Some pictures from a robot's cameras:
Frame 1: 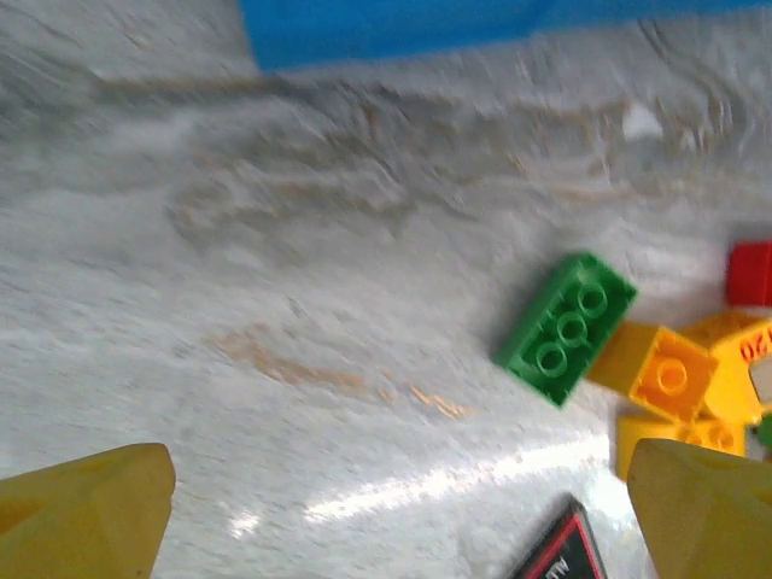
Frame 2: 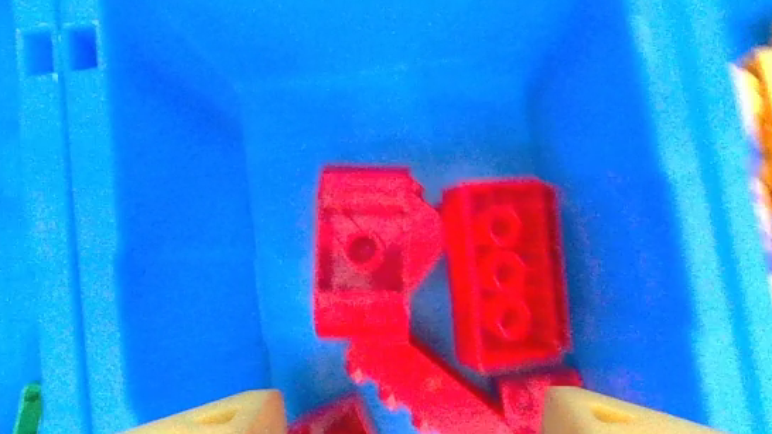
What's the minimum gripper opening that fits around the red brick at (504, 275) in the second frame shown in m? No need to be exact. Just about 0.04 m.
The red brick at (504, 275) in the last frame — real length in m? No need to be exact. Best guess, 0.07 m.
